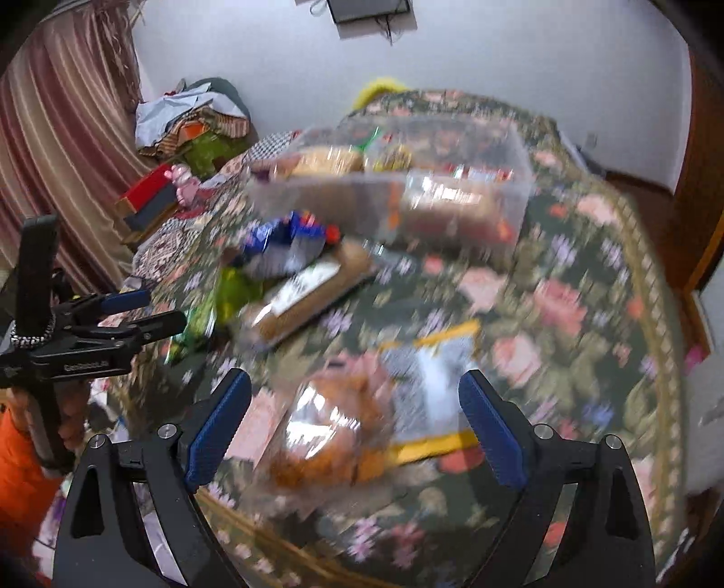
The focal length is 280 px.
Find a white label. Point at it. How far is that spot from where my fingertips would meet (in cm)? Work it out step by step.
Where the fingertips would meet: pixel (356, 377), depth ≈ 12.9 cm
White label: pixel (310, 278), depth ≈ 20.5 cm
Forward = object depth - fingertip depth = 20.5 - 12.9 = 7.6 cm
Right of the fingertips ≈ -3.3 cm
Down from the fingertips ≈ -5.2 cm
Distance = sqrt(forward^2 + right^2 + down^2) = sqrt(7.6^2 + (-3.3)^2 + (-5.2)^2) = 9.8 cm
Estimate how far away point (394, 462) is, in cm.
13.0
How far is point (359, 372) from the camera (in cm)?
17.7
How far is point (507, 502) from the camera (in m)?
0.105
